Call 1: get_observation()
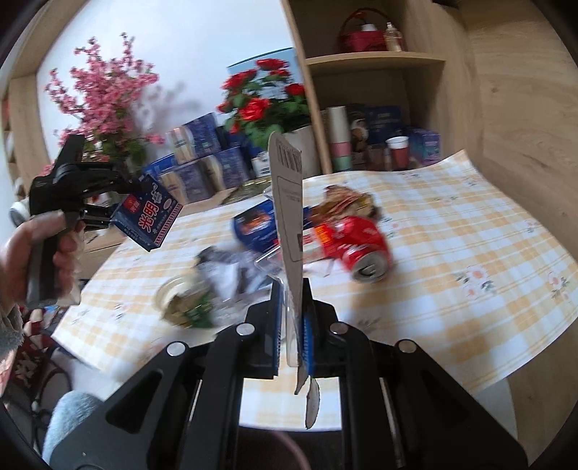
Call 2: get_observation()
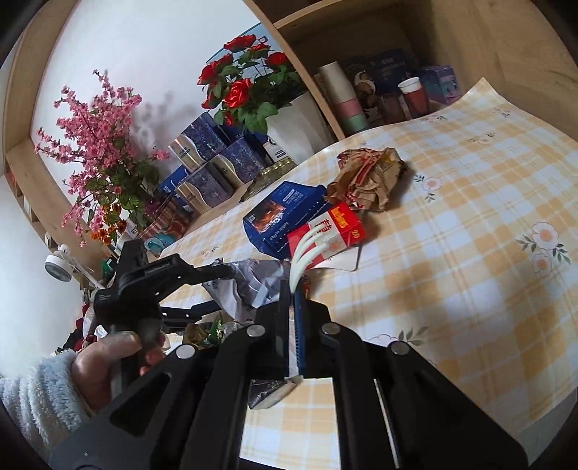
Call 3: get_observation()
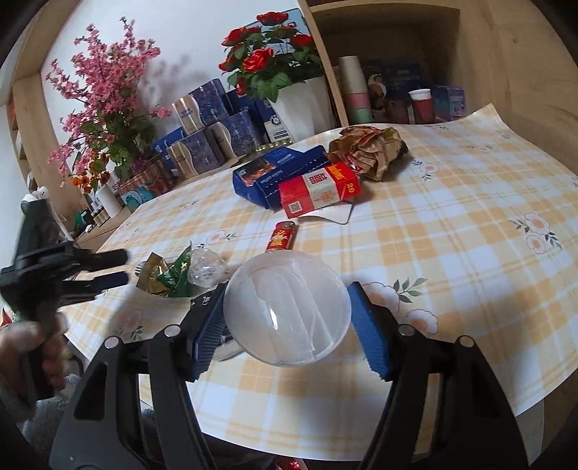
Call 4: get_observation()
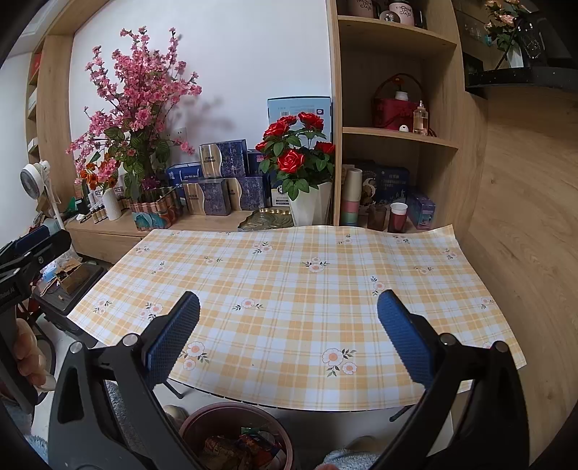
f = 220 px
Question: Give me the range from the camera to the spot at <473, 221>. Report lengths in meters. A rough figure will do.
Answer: 0.62 m.

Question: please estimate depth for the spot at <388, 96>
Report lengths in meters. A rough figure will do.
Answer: 0.75 m.

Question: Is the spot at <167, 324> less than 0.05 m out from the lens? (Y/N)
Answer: N.

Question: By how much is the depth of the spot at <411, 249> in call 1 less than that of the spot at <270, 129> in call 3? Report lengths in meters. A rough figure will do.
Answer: 0.47 m.

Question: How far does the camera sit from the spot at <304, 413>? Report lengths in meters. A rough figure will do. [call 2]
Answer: 0.15 m.

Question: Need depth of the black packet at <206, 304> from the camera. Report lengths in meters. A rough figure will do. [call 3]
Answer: 0.09 m.

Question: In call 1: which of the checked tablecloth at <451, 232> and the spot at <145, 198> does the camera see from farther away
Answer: The checked tablecloth at <451, 232>.

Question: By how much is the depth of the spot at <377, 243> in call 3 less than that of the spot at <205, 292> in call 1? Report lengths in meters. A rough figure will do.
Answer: 0.09 m.

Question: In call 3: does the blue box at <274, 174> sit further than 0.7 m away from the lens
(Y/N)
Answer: N.

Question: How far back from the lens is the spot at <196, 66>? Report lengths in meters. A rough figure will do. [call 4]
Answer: 0.84 m.

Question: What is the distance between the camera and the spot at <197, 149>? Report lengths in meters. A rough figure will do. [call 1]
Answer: 0.80 m.

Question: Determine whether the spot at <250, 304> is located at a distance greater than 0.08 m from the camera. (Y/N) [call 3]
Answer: Y.

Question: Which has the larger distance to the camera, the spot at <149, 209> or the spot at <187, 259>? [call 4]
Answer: The spot at <149, 209>.

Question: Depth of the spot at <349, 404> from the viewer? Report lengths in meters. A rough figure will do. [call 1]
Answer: 0.05 m.

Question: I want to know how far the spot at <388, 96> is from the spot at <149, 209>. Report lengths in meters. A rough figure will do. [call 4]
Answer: 1.16 m.

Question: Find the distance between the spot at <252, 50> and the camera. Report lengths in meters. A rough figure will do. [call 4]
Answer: 0.78 m.

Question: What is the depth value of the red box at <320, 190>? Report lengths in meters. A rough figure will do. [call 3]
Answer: 0.24 m.

